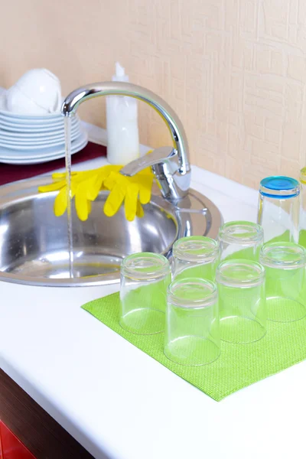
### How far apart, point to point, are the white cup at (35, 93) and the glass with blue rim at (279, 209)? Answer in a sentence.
The distance of the white cup at (35, 93) from the glass with blue rim at (279, 209) is about 2.1 ft.

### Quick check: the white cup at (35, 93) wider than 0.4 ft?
No.

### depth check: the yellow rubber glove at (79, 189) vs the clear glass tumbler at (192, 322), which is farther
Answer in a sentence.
Of the yellow rubber glove at (79, 189) and the clear glass tumbler at (192, 322), the one sitting further away is the yellow rubber glove.

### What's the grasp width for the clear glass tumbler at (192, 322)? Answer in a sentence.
The breadth of the clear glass tumbler at (192, 322) is about 0.2 ft.

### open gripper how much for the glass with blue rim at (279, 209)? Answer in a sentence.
The real-world width of the glass with blue rim at (279, 209) is close to 0.2 ft.

